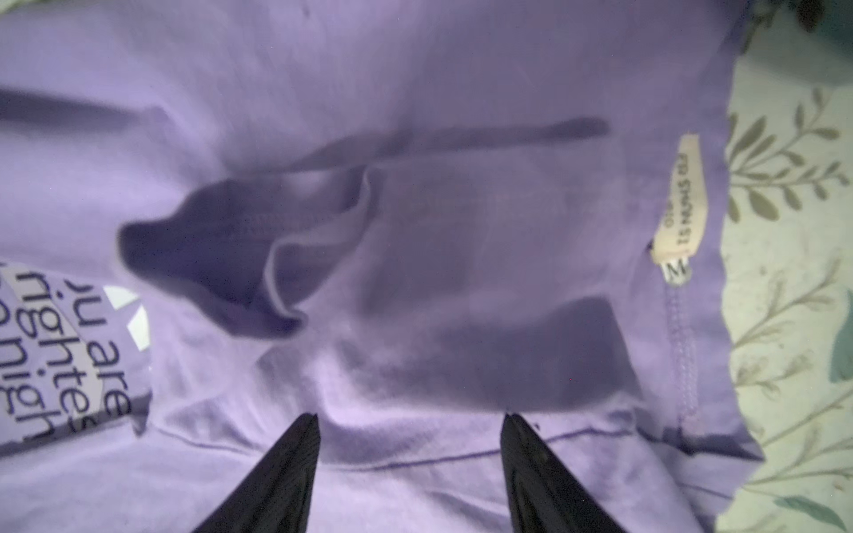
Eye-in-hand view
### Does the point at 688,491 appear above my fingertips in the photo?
no

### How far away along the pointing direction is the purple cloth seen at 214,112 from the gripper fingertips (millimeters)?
53

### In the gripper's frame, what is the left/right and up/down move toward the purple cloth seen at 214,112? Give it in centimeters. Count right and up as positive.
-6.6, 8.4

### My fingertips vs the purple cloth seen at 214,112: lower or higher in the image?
lower

